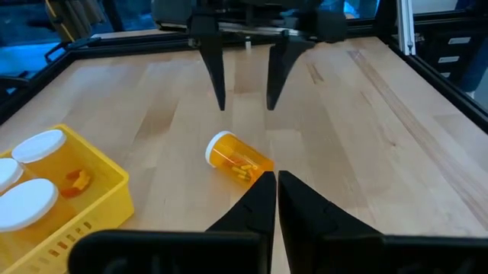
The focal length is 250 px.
In the camera image, which one lacks the other on its right side: the pill bottle near x=231, y=156 or the white cap near x=41, y=144?
Answer: the pill bottle
Seen from the camera, would moving rightward make the gripper's sideways miss of the white cap near x=41, y=144 worse?
Answer: yes
As a diptych made by cutting this image in two, which panel shows the part of the basket near x=104, y=205, right or left?
Answer: left
